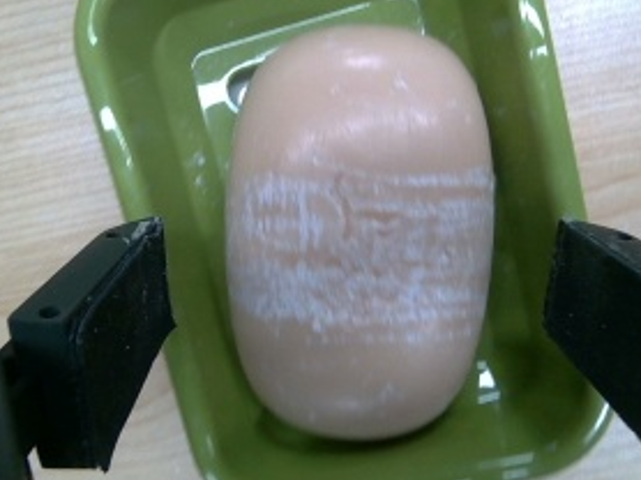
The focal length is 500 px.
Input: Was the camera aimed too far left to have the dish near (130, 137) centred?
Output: no
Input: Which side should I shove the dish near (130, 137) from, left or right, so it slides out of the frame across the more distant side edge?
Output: left
